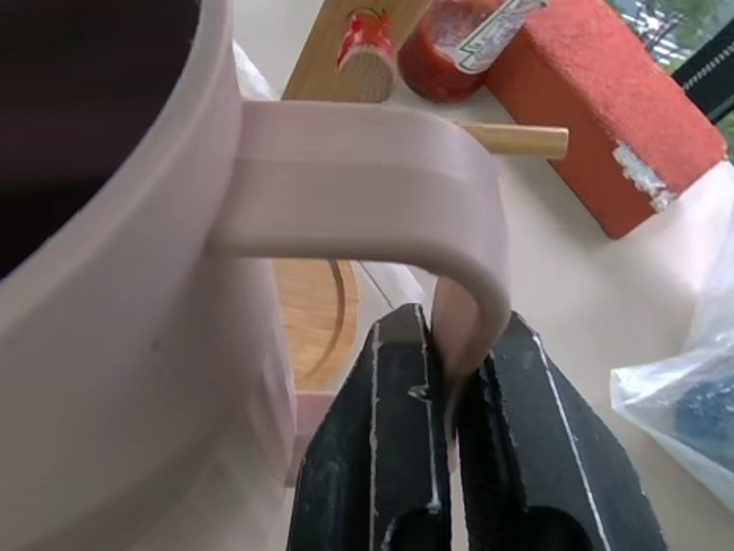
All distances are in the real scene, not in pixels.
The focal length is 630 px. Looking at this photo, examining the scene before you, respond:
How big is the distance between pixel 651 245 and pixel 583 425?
397 millimetres

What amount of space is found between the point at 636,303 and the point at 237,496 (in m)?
0.345

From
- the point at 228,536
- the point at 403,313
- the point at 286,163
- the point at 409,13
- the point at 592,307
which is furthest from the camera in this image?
the point at 592,307

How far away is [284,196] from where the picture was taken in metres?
0.061

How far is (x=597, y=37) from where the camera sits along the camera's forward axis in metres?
0.396

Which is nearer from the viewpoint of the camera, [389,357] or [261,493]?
[389,357]

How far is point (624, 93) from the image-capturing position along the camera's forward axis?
39.4 centimetres

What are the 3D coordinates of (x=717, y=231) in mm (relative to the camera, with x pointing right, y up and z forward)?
(262, 33, 457)

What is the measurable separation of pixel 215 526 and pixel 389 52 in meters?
0.109

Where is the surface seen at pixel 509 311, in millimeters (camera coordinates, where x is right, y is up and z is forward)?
(15, -4, 65)

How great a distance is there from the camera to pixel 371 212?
0.060 meters

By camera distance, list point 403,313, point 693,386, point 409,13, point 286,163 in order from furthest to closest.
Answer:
point 693,386 > point 409,13 > point 403,313 > point 286,163

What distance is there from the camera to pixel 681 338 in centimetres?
39.1

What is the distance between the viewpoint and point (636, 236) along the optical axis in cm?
42.2

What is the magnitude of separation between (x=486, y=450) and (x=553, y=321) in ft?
0.989

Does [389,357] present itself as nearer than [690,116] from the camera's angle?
Yes

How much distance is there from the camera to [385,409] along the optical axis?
2.68 inches

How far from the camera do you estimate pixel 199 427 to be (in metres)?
0.078

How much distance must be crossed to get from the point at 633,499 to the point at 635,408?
0.252 m

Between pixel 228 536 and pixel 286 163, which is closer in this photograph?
pixel 286 163

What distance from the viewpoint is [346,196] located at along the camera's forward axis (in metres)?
0.061

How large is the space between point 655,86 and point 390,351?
0.410m

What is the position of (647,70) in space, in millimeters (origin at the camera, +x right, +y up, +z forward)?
(191, 140, 413)
